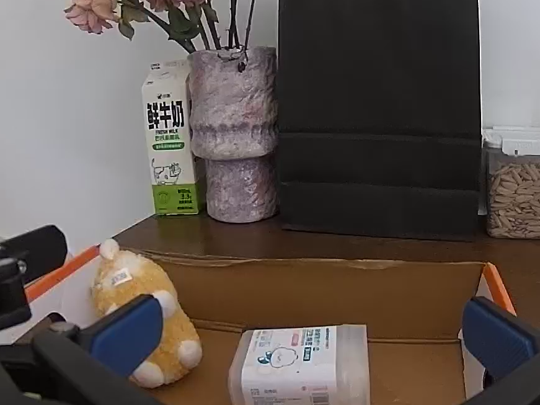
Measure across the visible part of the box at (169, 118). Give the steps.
Actual size ~ 23.4 cm
Endpoints: (164, 63), (180, 213)
Apparent size = sqrt((180 - 164)**2 + (213 - 63)**2) = 151 px
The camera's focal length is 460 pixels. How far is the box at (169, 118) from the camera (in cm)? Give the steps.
Distance from the camera = focal length * actual size / apparent size = 460 * 23.4 / 151 = 71.3 cm
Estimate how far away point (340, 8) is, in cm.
53.9
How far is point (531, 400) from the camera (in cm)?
6.3
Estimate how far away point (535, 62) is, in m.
0.570
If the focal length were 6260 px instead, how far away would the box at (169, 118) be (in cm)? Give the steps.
Distance from the camera = focal length * actual size / apparent size = 6260 * 23.4 / 151 = 970.1 cm
